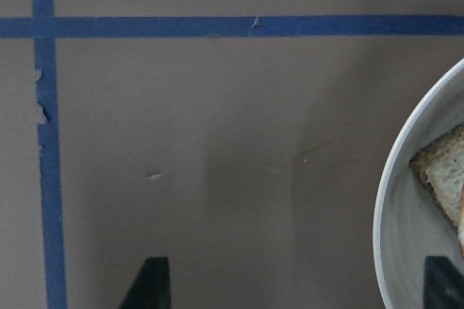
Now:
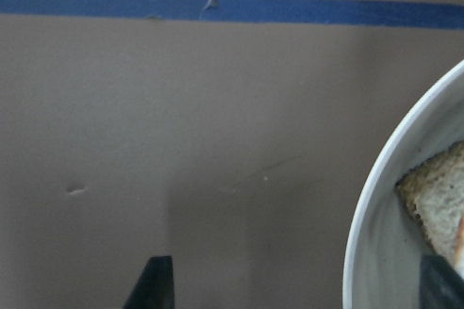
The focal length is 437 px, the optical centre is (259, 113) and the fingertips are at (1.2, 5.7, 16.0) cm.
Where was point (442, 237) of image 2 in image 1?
[449, 200]
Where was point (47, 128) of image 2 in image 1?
[129, 127]
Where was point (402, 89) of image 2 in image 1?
[412, 85]
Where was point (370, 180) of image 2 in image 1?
[389, 160]
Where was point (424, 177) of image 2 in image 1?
[433, 154]
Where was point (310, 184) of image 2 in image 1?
[341, 163]
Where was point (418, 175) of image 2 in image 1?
[428, 153]
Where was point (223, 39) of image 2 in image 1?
[268, 50]
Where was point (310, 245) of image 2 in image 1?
[343, 213]
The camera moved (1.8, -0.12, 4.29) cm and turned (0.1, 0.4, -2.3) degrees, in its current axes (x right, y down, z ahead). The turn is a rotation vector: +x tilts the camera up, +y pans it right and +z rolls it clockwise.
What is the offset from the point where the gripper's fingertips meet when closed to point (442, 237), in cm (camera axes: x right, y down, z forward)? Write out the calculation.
Match in image 1: (449, 200)
Lens distortion: small
Corrected for the turn = (449, 200) rotated by (-0.1, -0.4, 2.3) degrees = (442, 208)
Shift in y = 208 - 237 = -29 px
Pixels from centre = 208 - 113 = 95 px
Depth = (focal length × move down - pixels from centre × move ahead) / shift = (437 × (-0.12) - 95 × 4.29) / (-29) = (-52.44 - 407.55) / (-29) = -459.99 / (-29) = 15.9 cm
Right of the camera = (x - centre x) × depth / focal length = (442 - 259) × 15.9 / 437 = 6.7 cm
Down from the camera = (y - centre y) × depth / focal length = (237 - 113) × 15.9 / 437 = 4.5 cm
From the fingertips = (right, down, depth) - fingertips = (6.7, 4.5, 15.9) - (1.2, 5.7, 16.0) = (5.5, -1.2, -0.1) cm
Between the fingers? no
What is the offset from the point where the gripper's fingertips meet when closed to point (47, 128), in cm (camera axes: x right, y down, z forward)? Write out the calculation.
Match in image 1: (129, 127)
Lens distortion: small
Corrected for the turn = (129, 127) rotated by (-0.1, -0.4, 2.3) degrees = (125, 122)
Shift in x = 125 - 47 = 78 px
Pixels from centre = 125 - 259 = -134 px
Depth = (focal length × move right - pixels from centre × move ahead) / shift = (437 × 1.8 - (-134) × 4.29) / 78 = (786.6 - (-574.86)) / 78 = 1361.46 / 78 = 17.5 cm
Right of the camera = (x - centre x) × depth / focal length = (47 - 259) × 17.5 / 437 = -8.5 cm
Down from the camera = (y - centre y) × depth / focal length = (128 - 113) × 17.5 / 437 = 0.6 cm
From the fingertips = (right, down, depth) - fingertips = (-8.5, 0.6, 17.5) - (1.2, 5.7, 16.0) = (-9.7, -5.1, 1.5) cm
Between the fingers? no
